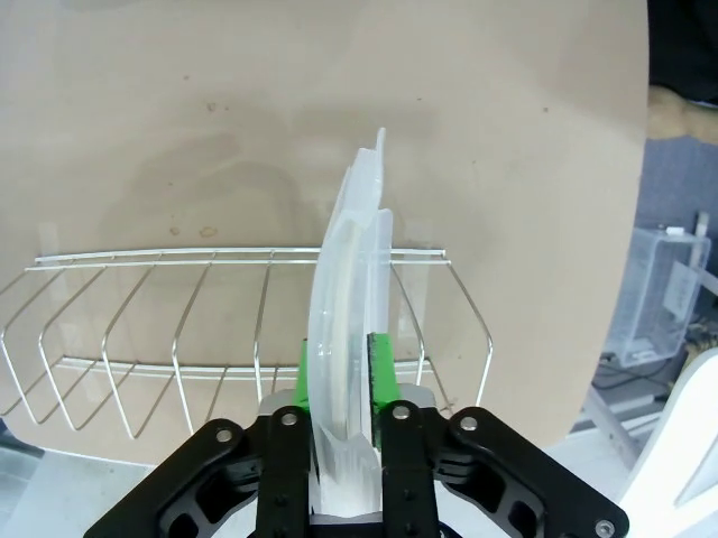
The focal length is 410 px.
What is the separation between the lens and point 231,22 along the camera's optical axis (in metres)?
0.203

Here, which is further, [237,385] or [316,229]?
[237,385]

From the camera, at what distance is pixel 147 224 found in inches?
9.49

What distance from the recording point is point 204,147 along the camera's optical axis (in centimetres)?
22.8

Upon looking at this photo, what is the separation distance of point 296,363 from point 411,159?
0.519 feet

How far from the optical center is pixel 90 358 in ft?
0.891

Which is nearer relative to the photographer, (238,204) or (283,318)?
(238,204)

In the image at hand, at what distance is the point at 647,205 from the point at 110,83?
1.552 m

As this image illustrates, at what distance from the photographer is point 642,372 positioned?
149.3cm

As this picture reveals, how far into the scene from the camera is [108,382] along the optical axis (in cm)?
28.0

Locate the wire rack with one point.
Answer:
(169, 337)

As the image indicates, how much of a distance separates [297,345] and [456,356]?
0.112 metres

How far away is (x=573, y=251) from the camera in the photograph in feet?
0.856

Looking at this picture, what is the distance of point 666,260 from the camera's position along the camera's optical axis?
4.203 ft

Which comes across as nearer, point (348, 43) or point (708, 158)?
point (348, 43)

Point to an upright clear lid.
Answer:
[346, 325]

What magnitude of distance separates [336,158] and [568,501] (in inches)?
8.34

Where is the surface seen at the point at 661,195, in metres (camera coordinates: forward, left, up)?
(1.192, -1.087, 0.294)

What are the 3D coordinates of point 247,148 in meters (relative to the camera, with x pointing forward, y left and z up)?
(0.230, 0.070, 0.076)
